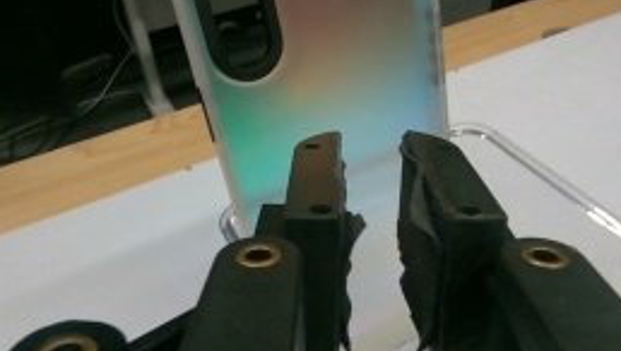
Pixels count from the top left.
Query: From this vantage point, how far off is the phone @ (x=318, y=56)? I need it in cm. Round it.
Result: roughly 15 cm
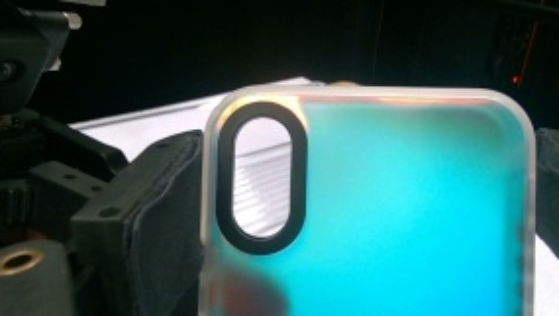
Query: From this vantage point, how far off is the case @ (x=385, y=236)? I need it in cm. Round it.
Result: roughly 9 cm
